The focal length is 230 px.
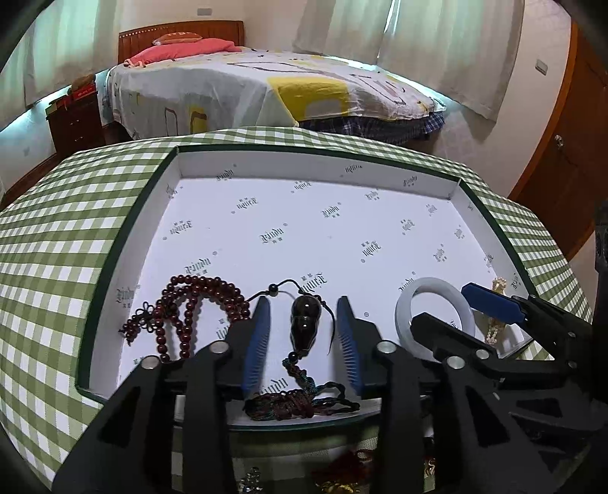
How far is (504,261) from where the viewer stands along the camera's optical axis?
0.18 meters

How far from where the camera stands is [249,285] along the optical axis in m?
0.14

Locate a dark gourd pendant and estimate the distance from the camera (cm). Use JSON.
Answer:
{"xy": [304, 321], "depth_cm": 12.0}

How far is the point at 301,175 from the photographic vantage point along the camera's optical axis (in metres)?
0.23

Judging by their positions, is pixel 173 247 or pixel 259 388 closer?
pixel 259 388

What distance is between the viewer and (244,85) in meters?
0.33

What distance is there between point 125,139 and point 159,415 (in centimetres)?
198.7

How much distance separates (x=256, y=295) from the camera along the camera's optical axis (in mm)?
138

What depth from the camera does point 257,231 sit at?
17.4 centimetres

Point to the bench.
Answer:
(57, 247)

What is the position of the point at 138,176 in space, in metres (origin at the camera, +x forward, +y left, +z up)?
(0.203, 0.183, 0.077)

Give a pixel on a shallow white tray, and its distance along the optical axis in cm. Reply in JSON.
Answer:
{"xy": [304, 228], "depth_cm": 18.4}

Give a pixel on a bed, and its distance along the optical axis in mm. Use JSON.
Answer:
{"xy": [247, 87], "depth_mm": 330}

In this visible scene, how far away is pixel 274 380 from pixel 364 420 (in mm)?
54

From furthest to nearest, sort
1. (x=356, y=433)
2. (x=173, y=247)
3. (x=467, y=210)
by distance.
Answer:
(x=467, y=210), (x=173, y=247), (x=356, y=433)

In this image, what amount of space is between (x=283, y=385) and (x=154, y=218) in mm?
149

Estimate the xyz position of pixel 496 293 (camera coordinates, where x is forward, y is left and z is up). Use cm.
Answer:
(12.8, -14.4, -3.6)

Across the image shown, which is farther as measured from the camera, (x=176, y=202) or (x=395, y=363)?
(x=176, y=202)

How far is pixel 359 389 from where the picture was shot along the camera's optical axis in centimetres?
6.5

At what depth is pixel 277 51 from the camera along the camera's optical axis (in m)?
1.66

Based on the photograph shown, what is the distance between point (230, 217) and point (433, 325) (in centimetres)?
16.1
